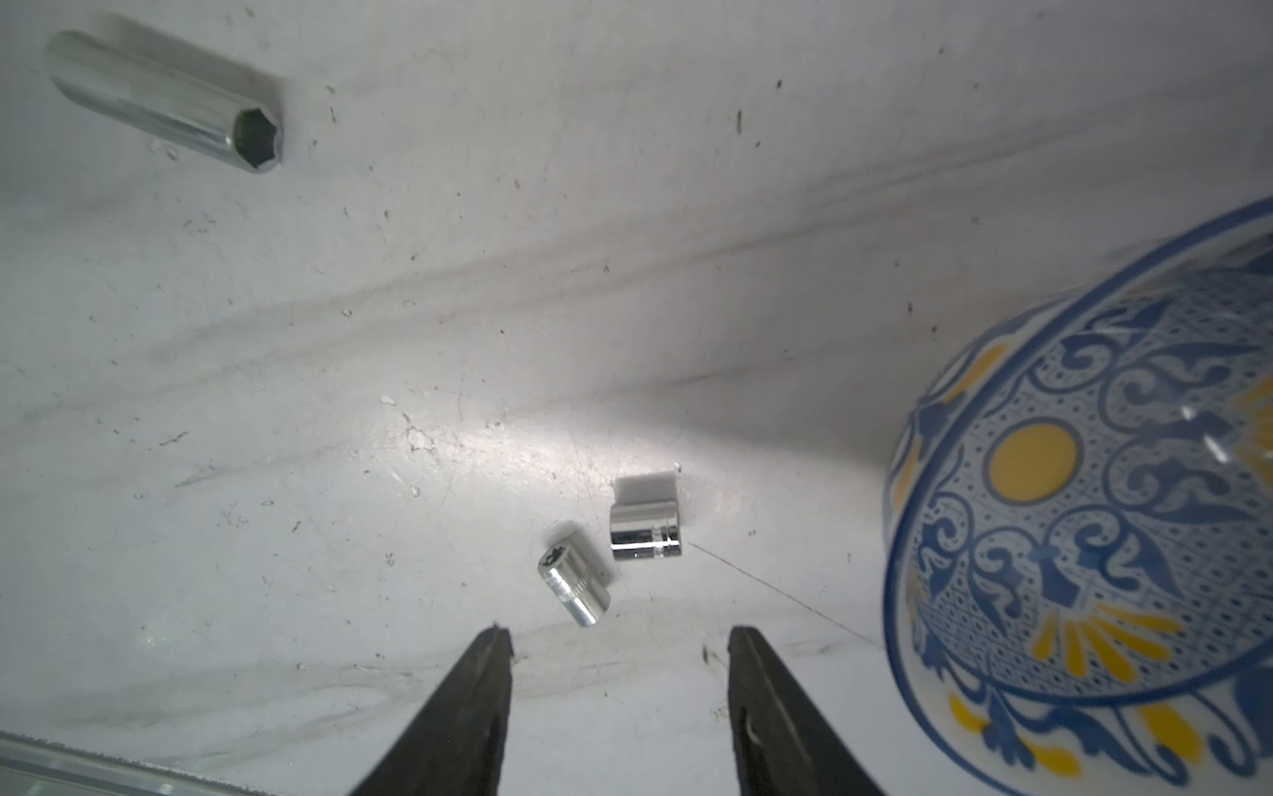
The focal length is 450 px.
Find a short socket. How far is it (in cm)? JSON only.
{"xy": [567, 576], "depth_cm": 14.6}
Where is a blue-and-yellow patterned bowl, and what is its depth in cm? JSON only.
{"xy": [1081, 490], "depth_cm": 12.4}
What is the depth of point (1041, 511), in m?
0.127
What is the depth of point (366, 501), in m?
0.155
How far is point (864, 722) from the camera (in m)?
0.164
